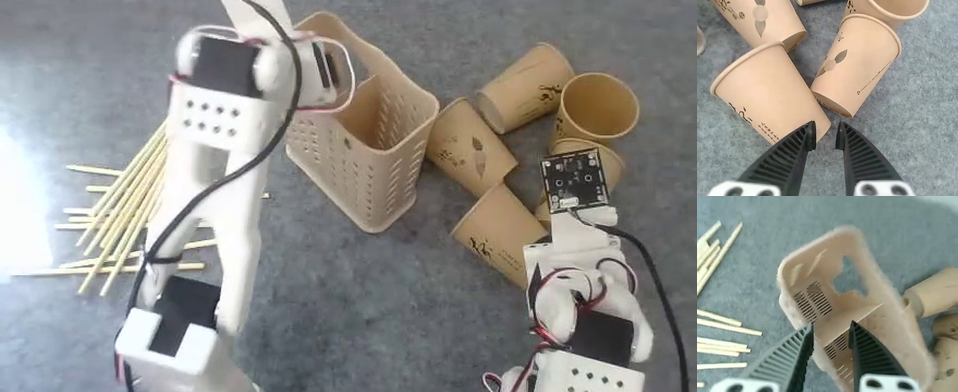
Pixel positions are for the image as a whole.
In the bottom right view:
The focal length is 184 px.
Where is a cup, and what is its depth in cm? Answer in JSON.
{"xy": [933, 294], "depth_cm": 30.8}
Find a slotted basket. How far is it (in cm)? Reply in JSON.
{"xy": [831, 277], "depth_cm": 31.1}
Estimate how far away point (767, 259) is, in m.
0.286
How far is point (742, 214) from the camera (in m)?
0.280
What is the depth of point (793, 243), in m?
0.303
